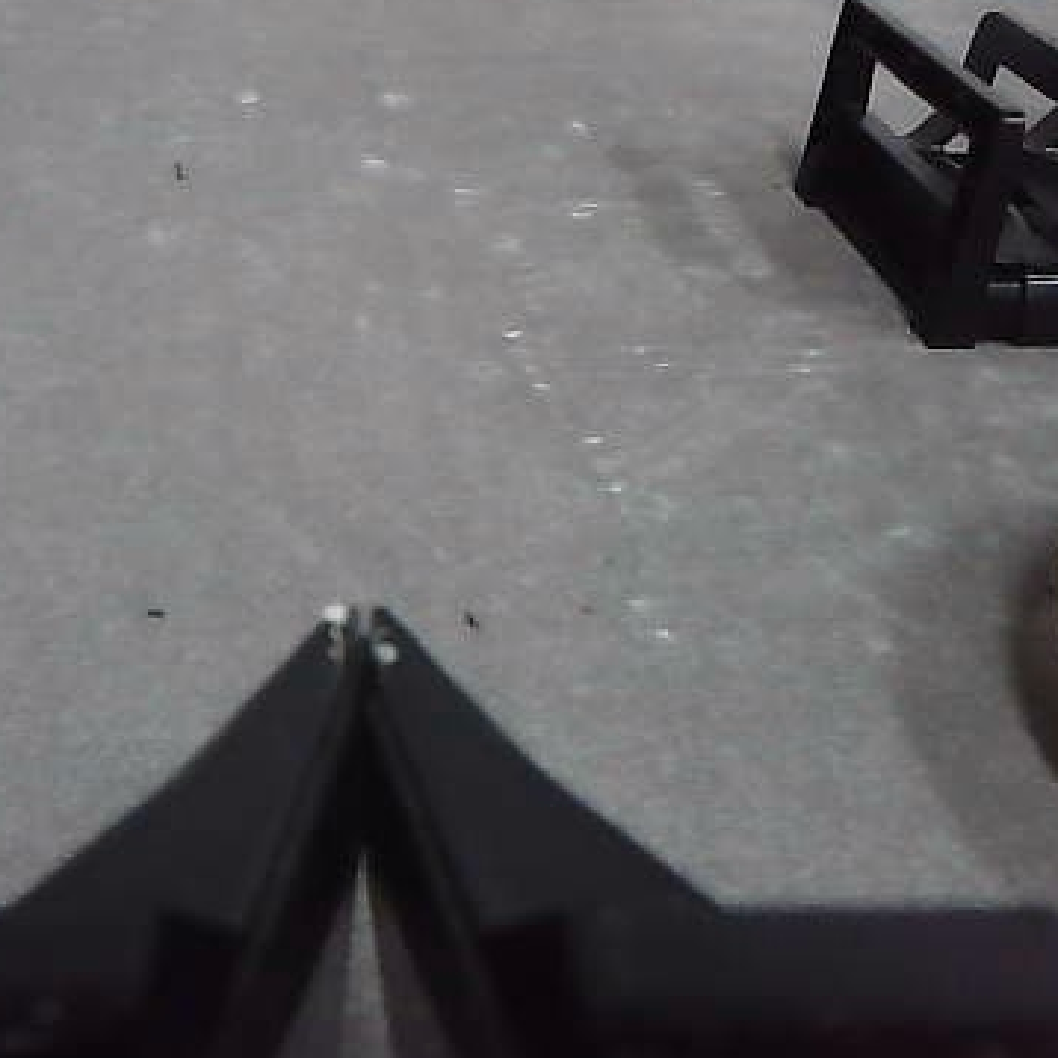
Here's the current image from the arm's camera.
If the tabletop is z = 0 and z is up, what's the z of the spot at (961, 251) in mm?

32

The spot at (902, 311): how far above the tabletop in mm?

0

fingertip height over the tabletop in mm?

120

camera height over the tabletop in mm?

214

